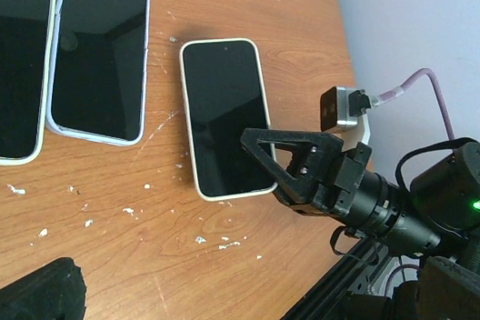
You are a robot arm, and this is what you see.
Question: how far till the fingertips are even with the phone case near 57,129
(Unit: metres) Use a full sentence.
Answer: The approach depth from the fingertips to the phone case near 57,129 is about 0.143 m.

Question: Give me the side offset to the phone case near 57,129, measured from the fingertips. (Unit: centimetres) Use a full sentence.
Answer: In the left-right direction, the phone case near 57,129 is displaced from the claw by 12.6 cm left.

